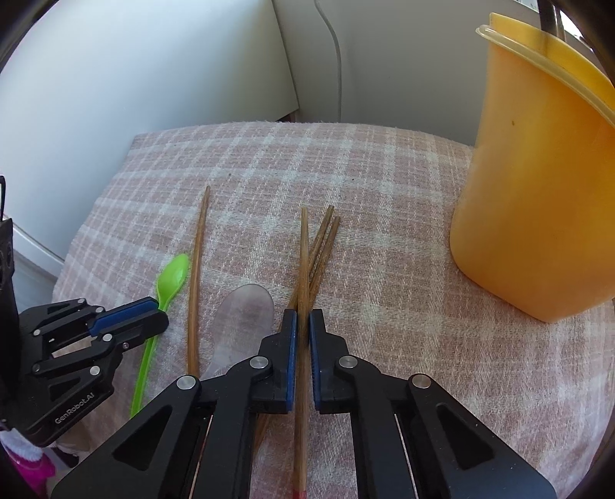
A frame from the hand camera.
Input: Give me the difference in range between the spot at pixel (108,264) and the spot at pixel (137,353), the first being farther. Reply in plain English.
Output: It's 47 millimetres farther away.
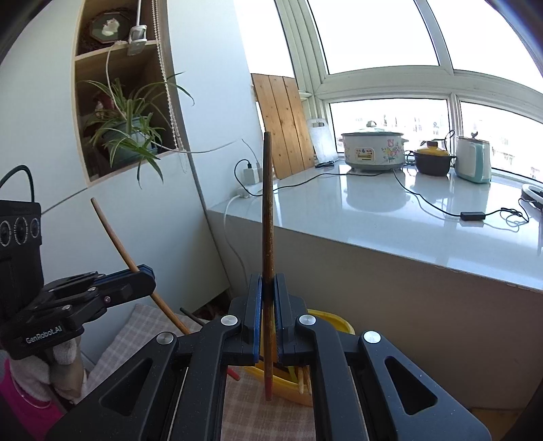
Input: Give me the difference in range between the spot at pixel (223,234) and the spot at pixel (249,327), the first being farther. Reply in plain English.
Output: It's 540 millimetres farther away.
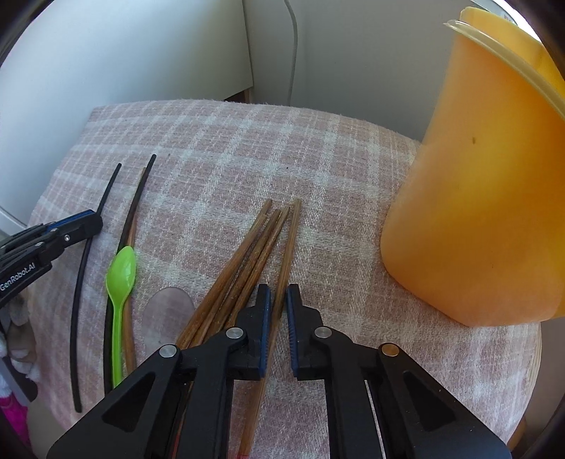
Input: Give me the difference in range between the spot at pixel (427,250) and the spot at pixel (201,400), the first being farther. Reply in plain English.
Output: It's 35 millimetres farther away.
